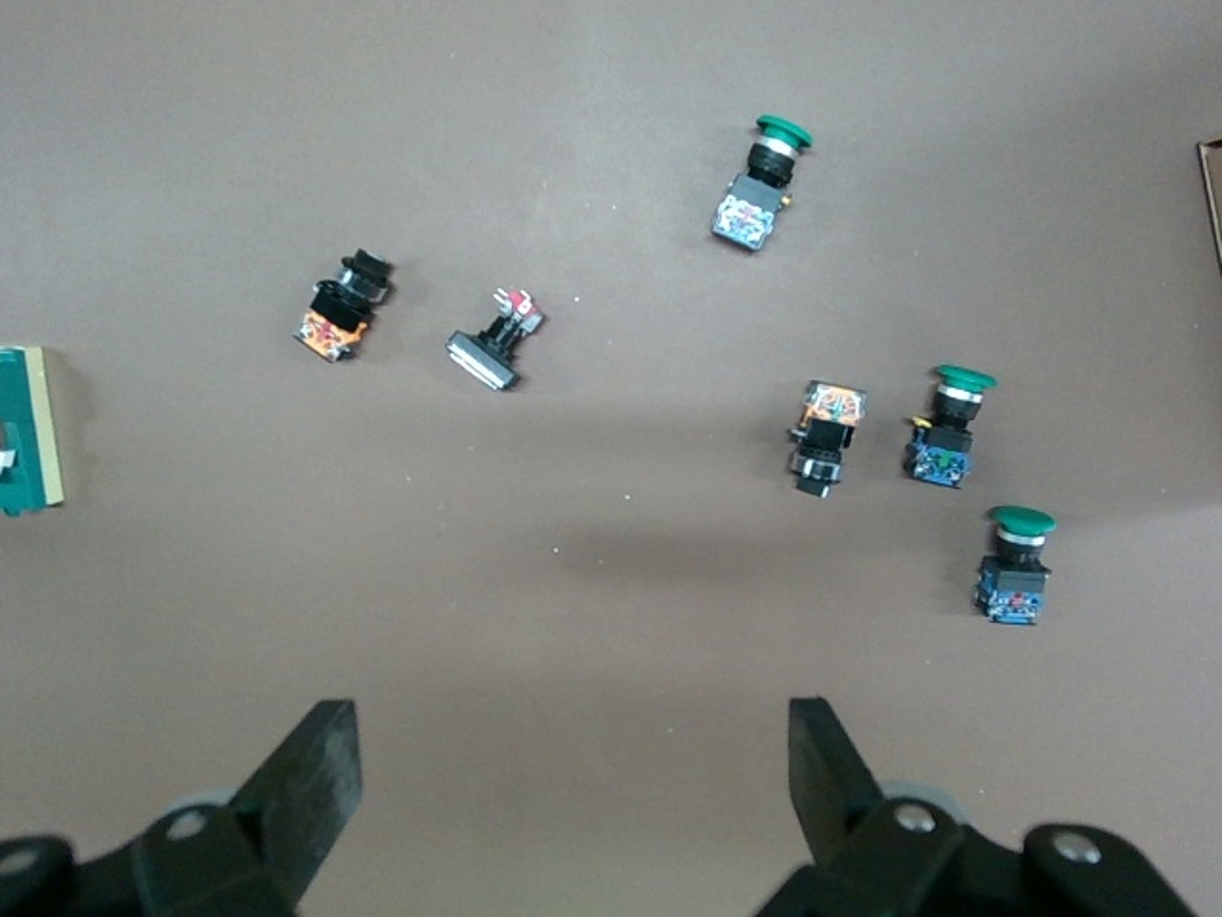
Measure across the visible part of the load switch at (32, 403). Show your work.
Actual size: about 12.3 cm
Opposite edges: (32, 346), (32, 511)
Size in the image = 511 - 346 = 165 px
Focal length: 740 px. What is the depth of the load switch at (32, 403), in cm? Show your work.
Distance from the camera = focal length * actual size / size in the image = 740 * 12.3 / 165 = 55.2 cm
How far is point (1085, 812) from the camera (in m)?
0.569
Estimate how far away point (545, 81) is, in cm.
48.8
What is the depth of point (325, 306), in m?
0.501
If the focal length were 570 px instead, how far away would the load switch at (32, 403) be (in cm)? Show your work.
Distance from the camera = focal length * actual size / size in the image = 570 * 12.3 / 165 = 42.5 cm
